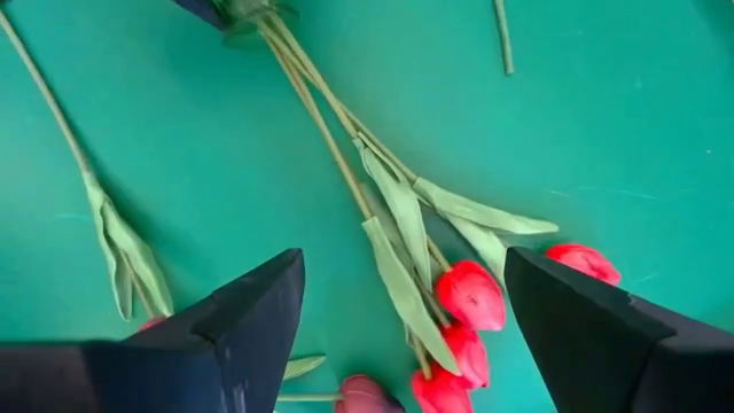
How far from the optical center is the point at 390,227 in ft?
0.82

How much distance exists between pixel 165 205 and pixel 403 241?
169 mm

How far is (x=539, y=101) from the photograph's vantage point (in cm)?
25.0

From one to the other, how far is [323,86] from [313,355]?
0.19 metres

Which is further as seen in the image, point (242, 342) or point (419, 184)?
point (419, 184)

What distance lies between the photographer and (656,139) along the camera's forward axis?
0.25 metres

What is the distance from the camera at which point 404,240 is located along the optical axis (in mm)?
238

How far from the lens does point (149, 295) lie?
25.9 centimetres

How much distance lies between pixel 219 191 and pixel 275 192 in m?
0.04

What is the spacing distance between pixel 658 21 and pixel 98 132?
39.2 centimetres

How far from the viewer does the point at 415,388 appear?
9.32 inches

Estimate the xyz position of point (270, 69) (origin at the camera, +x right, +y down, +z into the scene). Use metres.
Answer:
(-0.066, -0.092, 0.257)

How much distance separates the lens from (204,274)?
0.27m

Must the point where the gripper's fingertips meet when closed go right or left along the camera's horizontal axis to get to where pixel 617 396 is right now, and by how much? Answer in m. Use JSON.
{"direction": "right", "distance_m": 0.033}

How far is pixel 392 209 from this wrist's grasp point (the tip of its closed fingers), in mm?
128

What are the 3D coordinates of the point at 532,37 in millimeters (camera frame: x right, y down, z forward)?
(112, -111, 249)

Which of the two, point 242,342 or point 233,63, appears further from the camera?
point 233,63

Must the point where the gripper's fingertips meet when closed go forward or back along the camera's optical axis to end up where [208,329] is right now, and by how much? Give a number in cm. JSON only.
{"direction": "back", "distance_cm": 4.6}

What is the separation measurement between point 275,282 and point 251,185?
187mm

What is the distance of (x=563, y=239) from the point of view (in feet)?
0.83

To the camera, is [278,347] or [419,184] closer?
[278,347]

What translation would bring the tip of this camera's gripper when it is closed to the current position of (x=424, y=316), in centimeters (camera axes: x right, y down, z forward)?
(2.5, 4.8, 11.1)

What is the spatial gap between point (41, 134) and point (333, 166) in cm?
21.1

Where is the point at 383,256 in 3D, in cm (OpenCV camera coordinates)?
(1.2, 3.4, 23.9)

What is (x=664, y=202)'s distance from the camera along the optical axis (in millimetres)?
250
